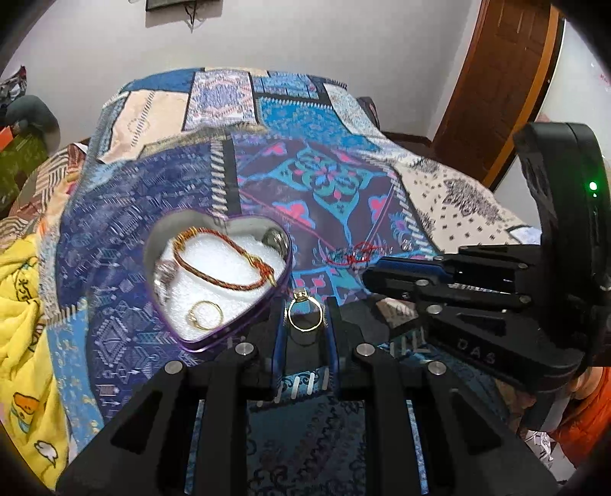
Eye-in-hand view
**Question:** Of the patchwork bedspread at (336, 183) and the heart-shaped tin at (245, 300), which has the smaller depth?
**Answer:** The heart-shaped tin is nearer the lens.

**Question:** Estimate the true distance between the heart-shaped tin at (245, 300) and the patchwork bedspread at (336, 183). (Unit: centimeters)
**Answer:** Just about 15.6 cm.

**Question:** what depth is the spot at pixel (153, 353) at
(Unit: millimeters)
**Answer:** Roughly 109 mm from the viewpoint.

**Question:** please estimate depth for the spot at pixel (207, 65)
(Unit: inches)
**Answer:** Roughly 36.1 in from the viewpoint.

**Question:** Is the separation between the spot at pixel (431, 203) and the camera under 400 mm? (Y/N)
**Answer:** Y

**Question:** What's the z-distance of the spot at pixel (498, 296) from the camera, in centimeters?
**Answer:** Its depth is about 8.2 cm.

